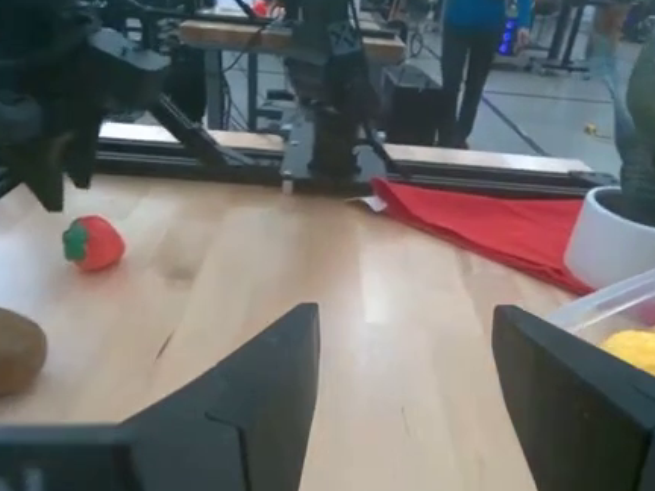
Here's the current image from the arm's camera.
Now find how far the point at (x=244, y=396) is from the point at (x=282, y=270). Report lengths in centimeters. Between the point at (x=282, y=270) and the point at (x=244, y=396), the distance is 38.0 centimeters.
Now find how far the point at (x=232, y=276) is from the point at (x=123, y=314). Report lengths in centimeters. Between the point at (x=123, y=314) and the point at (x=232, y=276), the distance is 9.4 centimeters.
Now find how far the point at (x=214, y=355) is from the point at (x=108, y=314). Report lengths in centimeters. Between the point at (x=108, y=314) and the point at (x=214, y=355), the distance is 9.6 centimeters.
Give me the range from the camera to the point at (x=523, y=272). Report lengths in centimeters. The range from the camera to the point at (x=523, y=272) is 47.0 centimeters.
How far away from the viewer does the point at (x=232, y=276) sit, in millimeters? In camera coordinates, the point at (x=232, y=276) has a depth of 434 millimeters.
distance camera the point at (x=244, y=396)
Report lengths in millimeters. Looking through the camera, the point at (x=244, y=396) is about 67 millimeters away.
